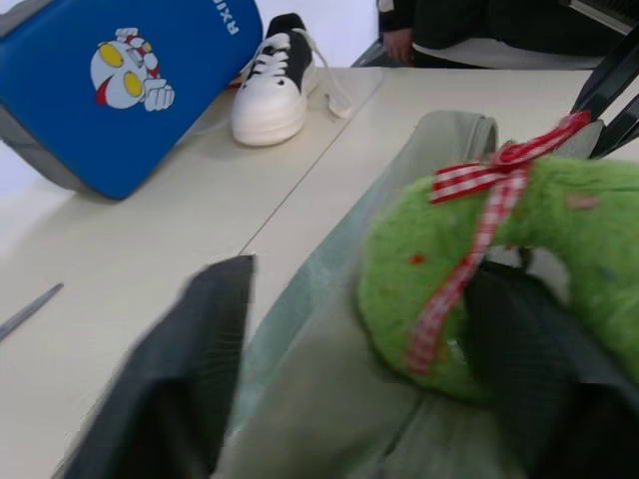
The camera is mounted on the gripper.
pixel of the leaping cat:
Can't see any leaping cat
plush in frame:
Yep
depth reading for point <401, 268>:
93 mm
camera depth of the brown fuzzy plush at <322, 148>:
Not found
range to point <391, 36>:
779 mm
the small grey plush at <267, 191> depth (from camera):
Small grey plush not found
